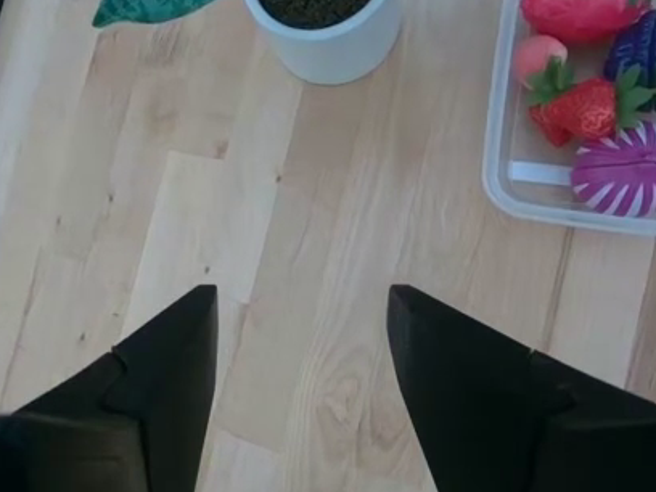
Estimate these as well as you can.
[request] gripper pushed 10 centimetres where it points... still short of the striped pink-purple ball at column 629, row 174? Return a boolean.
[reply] True
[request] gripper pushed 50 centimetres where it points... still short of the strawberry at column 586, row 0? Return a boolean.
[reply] False
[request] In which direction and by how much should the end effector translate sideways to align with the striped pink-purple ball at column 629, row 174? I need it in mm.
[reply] right by 189
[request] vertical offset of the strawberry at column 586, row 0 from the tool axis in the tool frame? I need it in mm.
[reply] up by 73
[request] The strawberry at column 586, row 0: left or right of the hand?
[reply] right
